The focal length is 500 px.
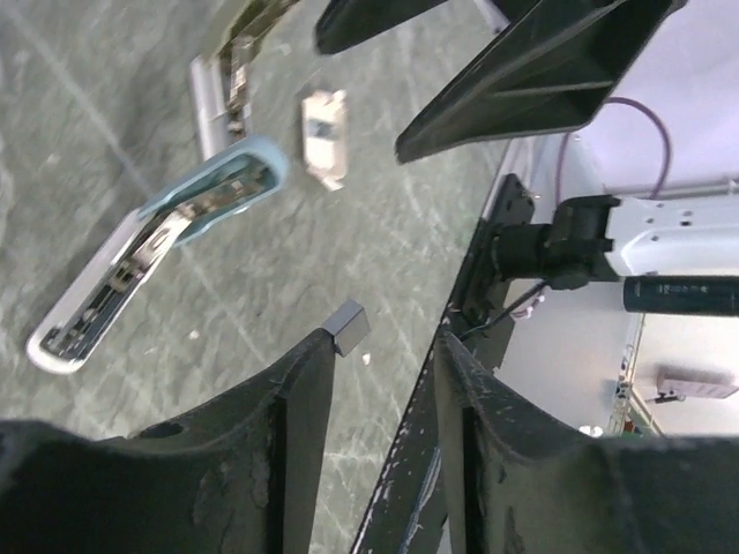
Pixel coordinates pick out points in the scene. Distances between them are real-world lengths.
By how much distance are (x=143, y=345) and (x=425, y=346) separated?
27.2cm

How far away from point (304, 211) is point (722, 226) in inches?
13.69

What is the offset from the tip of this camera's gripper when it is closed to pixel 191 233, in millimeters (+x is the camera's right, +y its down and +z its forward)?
(-108, -44, 149)

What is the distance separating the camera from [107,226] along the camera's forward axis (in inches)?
12.12

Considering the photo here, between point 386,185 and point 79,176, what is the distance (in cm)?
25.2

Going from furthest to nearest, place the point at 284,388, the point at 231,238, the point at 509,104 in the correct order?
the point at 231,238 > the point at 509,104 > the point at 284,388

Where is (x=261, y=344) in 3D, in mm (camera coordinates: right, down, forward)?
(-80, 50, 378)

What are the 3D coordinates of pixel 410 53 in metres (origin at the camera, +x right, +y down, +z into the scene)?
(0.041, -0.222, 0.493)

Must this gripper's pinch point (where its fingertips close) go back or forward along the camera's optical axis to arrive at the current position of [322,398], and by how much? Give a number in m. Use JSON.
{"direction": "back", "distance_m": 0.019}

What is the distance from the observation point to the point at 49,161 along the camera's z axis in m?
0.288

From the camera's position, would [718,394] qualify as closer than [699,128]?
No

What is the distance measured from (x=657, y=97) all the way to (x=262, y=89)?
1.812 feet

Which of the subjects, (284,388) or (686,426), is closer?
(284,388)

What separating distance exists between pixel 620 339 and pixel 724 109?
423mm

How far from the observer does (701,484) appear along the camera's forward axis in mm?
30

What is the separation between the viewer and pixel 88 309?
28.2 centimetres

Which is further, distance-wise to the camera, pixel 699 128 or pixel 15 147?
pixel 699 128

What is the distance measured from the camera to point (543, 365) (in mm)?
672

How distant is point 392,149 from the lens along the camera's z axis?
473 millimetres

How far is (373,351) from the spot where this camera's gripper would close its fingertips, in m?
0.310

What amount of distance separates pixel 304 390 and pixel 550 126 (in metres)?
0.142

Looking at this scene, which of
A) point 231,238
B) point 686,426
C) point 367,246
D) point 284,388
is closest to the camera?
point 284,388

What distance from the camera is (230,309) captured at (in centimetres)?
36.1

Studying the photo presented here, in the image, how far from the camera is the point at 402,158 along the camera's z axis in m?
0.177

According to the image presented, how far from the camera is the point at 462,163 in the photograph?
1.805 ft

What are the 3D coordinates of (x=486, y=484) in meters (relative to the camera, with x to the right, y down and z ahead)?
(0.014, 0.025, 0.059)

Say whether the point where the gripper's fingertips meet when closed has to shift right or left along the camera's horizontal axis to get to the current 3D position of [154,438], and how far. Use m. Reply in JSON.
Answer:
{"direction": "left", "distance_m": 0.035}
